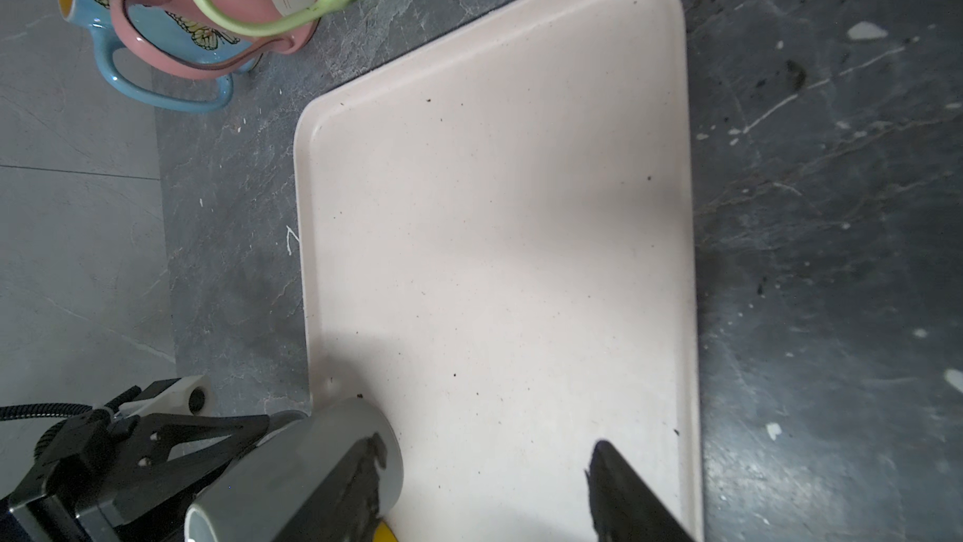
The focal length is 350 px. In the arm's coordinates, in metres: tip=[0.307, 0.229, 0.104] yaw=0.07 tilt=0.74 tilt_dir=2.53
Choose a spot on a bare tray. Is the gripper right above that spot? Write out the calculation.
Bare tray: at (493, 211)
Going straight down, the gripper lands at: (588, 360)
Offset right in the image ≈ -0.051 m
Offset up in the image ≈ 0.069 m
Image right, in the arm's axes = (cos(yaw), sin(yaw)) = (cos(0.07), sin(0.07)) = (0.998, 0.070)
Image up, in the arm's axes = (-sin(yaw), cos(yaw)) = (-0.070, 0.998)
Move = offset right × image right + offset up × image up = -0.051 × (0.998, 0.070) + 0.069 × (-0.070, 0.998) = (-0.056, 0.065) m
New position = tip + move = (0.307, 0.229) + (-0.056, 0.065) = (0.251, 0.294) m
Length of the move = √((-0.056)² + 0.065²) = 0.086 m
Lined up (within 0.02 m)? 0.086 ≥ 0.02, so no
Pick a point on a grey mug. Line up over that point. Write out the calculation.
Grey mug: at (262, 477)
Going straight down, the gripper lands at: (588, 360)
Offset right in the image ≈ -0.160 m
Offset up in the image ≈ -0.070 m
Image right, in the arm's axes = (cos(yaw), sin(yaw)) = (cos(0.07), sin(0.07)) = (0.998, 0.070)
Image up, in the arm's axes = (-sin(yaw), cos(yaw)) = (-0.070, 0.998)
Move = offset right × image right + offset up × image up = -0.160 × (0.998, 0.070) + (-0.070) × (-0.070, 0.998) = (-0.155, -0.081) m
New position = tip + move = (0.307, 0.229) + (-0.155, -0.081) = (0.152, 0.148) m
Length of the move = √((-0.155)² + (-0.081)²) = 0.175 m
Lined up already (within 0.02 m)? 0.175 ≥ 0.02, so no
